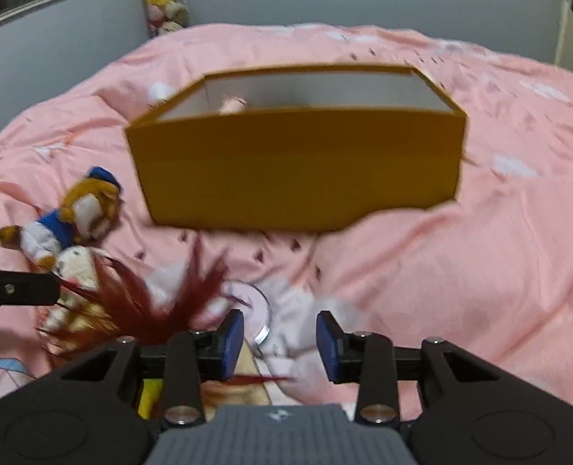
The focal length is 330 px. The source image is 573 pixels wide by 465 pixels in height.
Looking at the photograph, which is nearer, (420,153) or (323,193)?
(420,153)

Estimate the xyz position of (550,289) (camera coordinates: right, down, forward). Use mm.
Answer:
(161, 34, 155)

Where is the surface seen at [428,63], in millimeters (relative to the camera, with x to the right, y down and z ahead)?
(274, -325, 541)

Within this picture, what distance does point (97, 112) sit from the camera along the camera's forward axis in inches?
19.80

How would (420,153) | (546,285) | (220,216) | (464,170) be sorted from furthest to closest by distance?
(464,170), (220,216), (420,153), (546,285)

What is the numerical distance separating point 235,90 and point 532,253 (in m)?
0.415

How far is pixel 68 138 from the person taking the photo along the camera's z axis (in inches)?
17.63

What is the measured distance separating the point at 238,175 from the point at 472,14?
6.581 ft

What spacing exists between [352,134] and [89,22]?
1.883 meters

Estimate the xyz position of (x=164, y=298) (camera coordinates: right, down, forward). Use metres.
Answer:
(-0.102, 0.055, 0.264)

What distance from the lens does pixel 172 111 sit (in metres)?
0.355

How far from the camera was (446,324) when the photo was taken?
7.15 inches

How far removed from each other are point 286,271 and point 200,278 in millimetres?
101

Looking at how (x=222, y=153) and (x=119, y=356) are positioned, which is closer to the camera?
(x=119, y=356)

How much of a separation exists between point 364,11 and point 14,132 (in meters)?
1.882

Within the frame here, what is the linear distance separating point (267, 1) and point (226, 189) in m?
1.992

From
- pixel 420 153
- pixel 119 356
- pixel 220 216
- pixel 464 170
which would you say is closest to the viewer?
pixel 119 356

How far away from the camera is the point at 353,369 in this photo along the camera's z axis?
0.090 metres

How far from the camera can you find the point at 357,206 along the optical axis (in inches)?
11.30

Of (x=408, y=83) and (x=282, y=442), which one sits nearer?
(x=282, y=442)

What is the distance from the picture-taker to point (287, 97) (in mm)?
440

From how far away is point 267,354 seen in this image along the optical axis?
25.1 cm

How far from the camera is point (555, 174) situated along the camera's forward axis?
39.3cm
